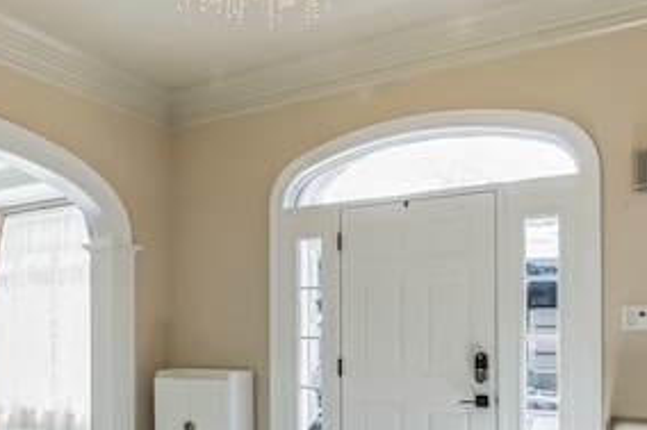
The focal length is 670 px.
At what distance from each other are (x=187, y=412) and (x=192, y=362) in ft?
1.57

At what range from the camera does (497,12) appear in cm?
420

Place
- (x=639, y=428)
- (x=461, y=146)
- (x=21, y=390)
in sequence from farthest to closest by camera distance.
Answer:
(x=21, y=390) > (x=461, y=146) > (x=639, y=428)

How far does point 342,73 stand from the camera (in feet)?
15.2

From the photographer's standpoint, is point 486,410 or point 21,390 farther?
point 21,390

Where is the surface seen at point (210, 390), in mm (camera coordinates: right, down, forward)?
(-778, 1214, 4459)

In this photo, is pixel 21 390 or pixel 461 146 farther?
pixel 21 390

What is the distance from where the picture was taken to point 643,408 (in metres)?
3.70

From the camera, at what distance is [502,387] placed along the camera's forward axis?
4.01 metres

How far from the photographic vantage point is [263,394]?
15.2 feet

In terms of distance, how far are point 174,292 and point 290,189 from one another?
1.22m

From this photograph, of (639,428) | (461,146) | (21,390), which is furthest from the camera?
(21,390)

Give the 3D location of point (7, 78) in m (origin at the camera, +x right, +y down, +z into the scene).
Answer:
(-1.89, -0.83, 3.88)

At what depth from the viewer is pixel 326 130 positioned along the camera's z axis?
4.69 meters

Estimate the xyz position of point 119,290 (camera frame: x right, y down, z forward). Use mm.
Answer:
(-1450, 527, 4559)

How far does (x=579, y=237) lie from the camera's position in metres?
3.96

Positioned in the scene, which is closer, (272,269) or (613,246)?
(613,246)

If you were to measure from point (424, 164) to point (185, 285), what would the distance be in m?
1.92

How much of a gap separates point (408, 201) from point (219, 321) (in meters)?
1.59

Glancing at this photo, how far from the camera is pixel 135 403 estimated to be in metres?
4.60

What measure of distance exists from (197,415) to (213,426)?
5.9 inches

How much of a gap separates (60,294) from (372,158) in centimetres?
410

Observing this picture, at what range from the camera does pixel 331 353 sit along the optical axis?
4.47 m
